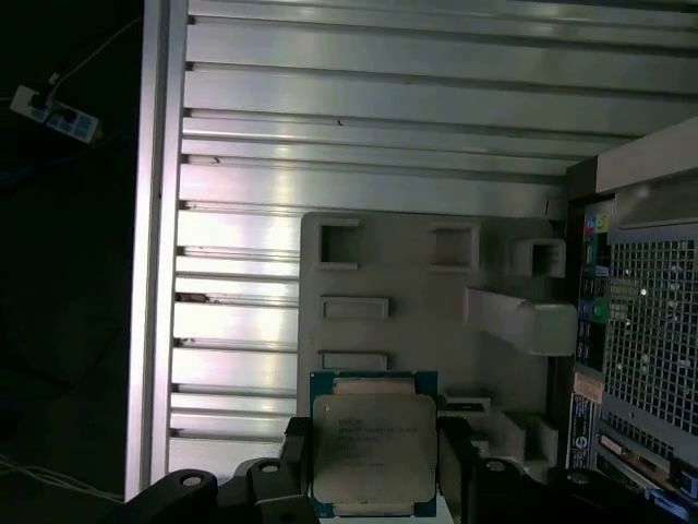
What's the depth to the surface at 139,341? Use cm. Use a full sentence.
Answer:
The surface at 139,341 lies at roughly 37.0 centimetres from the camera.
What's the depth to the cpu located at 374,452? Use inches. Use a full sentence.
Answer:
Along the camera's viewing axis, the cpu located at 374,452 is 5.8 inches out.
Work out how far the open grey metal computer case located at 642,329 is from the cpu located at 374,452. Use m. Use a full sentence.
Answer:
The real-world distance between the open grey metal computer case located at 642,329 and the cpu located at 374,452 is approximately 0.237 metres.
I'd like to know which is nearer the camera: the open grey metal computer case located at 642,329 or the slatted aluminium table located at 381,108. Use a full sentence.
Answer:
Of the open grey metal computer case located at 642,329 and the slatted aluminium table located at 381,108, the shallower in depth is the open grey metal computer case.
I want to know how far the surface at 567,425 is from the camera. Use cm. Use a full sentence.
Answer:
Seen from the camera, the surface at 567,425 lies at a depth of 36.5 centimetres.
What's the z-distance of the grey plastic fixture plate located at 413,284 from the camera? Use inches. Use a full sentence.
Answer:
In camera coordinates, the grey plastic fixture plate located at 413,284 has a depth of 14.5 inches.
